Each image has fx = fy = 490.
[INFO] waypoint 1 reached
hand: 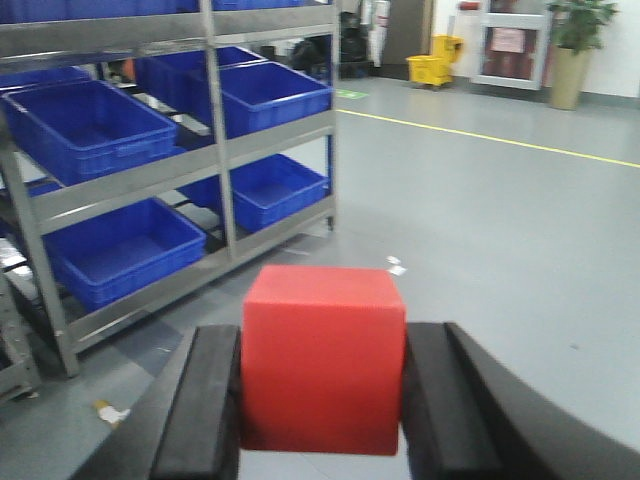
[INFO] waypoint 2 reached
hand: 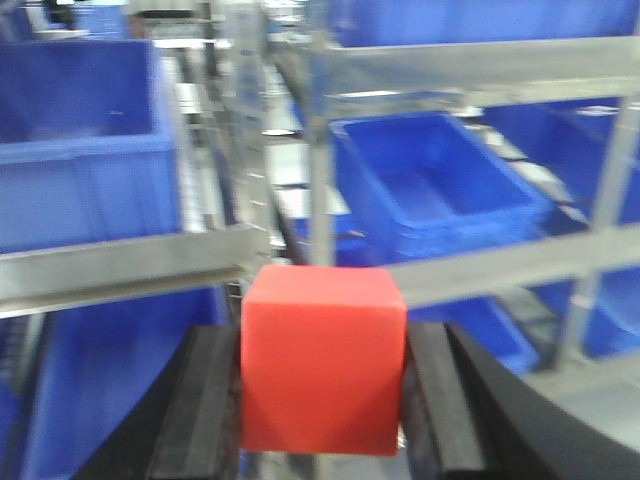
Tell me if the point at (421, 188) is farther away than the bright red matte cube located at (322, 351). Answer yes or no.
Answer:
yes
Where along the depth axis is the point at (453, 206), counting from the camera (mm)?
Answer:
1283 millimetres
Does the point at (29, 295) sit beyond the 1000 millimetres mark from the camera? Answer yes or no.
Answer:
no
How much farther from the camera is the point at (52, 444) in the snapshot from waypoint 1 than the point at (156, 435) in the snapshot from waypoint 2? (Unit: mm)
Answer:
1212 millimetres
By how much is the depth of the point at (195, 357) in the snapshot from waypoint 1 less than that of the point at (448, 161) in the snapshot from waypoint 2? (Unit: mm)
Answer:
1239 millimetres
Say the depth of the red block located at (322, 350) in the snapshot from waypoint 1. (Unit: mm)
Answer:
97 millimetres
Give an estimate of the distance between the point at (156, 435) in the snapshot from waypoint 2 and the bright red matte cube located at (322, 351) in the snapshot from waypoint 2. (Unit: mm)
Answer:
34 millimetres
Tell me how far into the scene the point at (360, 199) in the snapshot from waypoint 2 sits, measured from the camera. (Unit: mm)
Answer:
1112 millimetres
